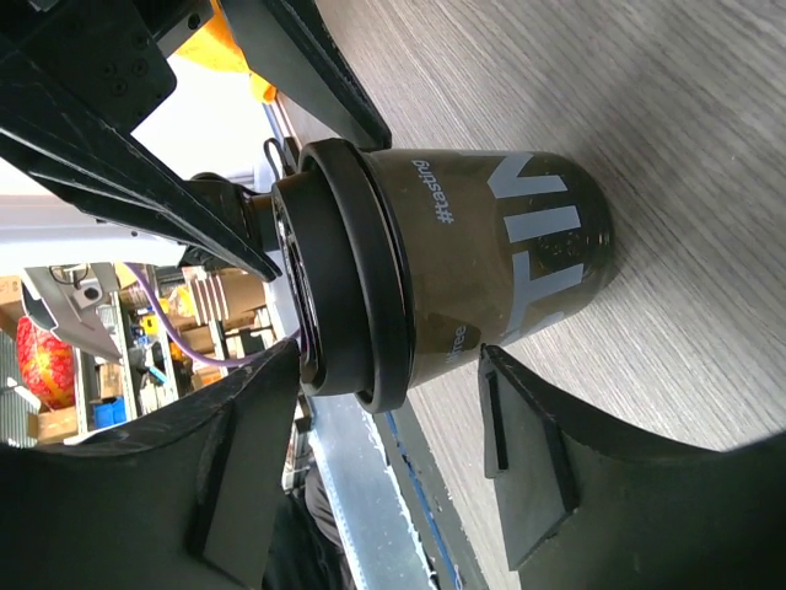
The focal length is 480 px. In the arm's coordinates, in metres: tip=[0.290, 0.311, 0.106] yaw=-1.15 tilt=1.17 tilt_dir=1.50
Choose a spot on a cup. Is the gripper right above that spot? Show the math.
Cup: at (491, 266)
Going straight down, the gripper lands at: (546, 313)
Gap right in the picture ≈ 0.013 m (measured in the arm's xy plane; from this camera angle, the point appears left of the landing spot)
Gap up in the picture ≈ 0.029 m
Picture right, in the arm's axes = (cos(yaw), sin(yaw)) = (cos(-1.15), sin(-1.15)) = (0.408, -0.913)
Picture up, in the arm's axes = (-sin(yaw), cos(yaw)) = (0.913, 0.408)
Move = gap right × picture right + gap up × picture up = 0.013 × (0.408, -0.913) + 0.029 × (0.913, 0.408) = (0.032, 0.000) m
Goal = tip + move = (0.290, 0.311) + (0.032, 0.000) = (0.322, 0.311) m
Distance to move = √(0.032² + 0.000²) = 0.032 m
Lined up (within 0.02 m)? 0.032 ≥ 0.02, so no
